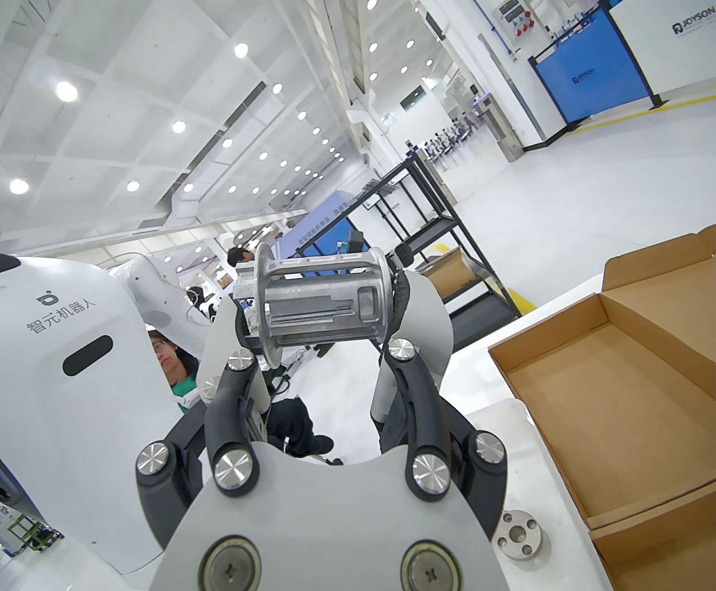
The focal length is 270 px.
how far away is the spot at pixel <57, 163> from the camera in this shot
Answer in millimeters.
2668 mm
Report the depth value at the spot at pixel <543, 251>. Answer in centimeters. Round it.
182 cm
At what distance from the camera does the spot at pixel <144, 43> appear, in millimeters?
2328 mm
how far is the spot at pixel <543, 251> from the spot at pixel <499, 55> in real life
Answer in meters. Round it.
3.28 m
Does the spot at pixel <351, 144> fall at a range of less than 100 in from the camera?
No
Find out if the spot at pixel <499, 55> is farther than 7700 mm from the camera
No
